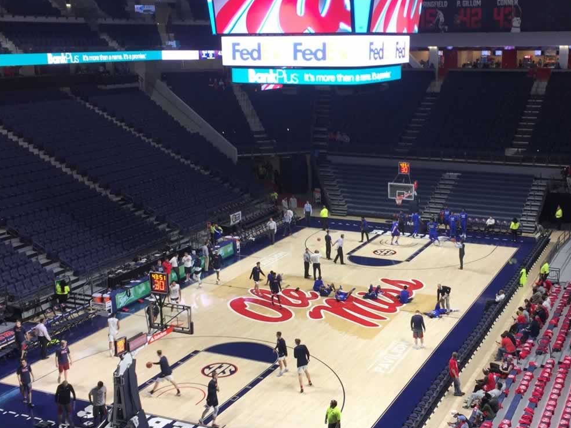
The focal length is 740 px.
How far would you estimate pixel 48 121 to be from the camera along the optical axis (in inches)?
1294

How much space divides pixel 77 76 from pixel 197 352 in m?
21.3

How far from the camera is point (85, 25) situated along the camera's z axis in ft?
124

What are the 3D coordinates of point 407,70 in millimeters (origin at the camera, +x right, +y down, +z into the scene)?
(7329, -8573, 44371)

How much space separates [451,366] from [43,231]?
1535 centimetres

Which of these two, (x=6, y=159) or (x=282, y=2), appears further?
(x=6, y=159)

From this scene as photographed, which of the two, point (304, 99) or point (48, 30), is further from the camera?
point (304, 99)

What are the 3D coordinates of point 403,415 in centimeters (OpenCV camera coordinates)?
(267, 458, 1663)

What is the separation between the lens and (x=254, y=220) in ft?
112

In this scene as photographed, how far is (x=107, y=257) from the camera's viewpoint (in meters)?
26.4

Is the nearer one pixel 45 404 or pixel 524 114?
pixel 45 404

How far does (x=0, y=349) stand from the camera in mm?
20613

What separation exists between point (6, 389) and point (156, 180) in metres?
15.4

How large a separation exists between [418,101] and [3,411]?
30.9 meters

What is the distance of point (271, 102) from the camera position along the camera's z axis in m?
43.7

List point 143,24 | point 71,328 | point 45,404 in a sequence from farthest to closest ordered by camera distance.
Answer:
point 143,24
point 71,328
point 45,404

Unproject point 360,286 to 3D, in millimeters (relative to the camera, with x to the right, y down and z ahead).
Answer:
(2633, 2560, 25923)

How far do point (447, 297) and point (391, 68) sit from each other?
7.66 m

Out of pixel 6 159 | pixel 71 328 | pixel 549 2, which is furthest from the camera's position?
pixel 549 2

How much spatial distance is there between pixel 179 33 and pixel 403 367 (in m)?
28.2

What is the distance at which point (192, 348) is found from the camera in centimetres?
2094

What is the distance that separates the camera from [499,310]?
2221cm

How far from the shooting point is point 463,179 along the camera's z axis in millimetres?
37192
